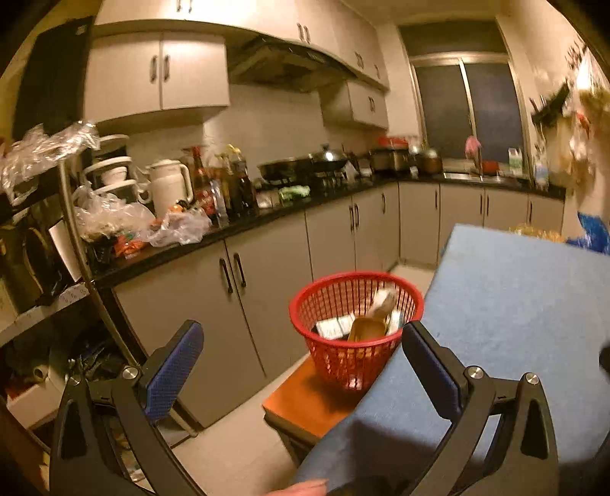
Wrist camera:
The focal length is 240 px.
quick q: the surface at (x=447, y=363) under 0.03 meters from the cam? No
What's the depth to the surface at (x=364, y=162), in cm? 201.3 centimeters
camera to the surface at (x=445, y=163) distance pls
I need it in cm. 188.3 centimeters
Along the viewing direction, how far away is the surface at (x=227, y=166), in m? 0.798 meters
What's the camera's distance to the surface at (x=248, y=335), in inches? 33.9 inches
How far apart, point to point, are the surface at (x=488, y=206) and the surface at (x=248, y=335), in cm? 175.7 centimeters
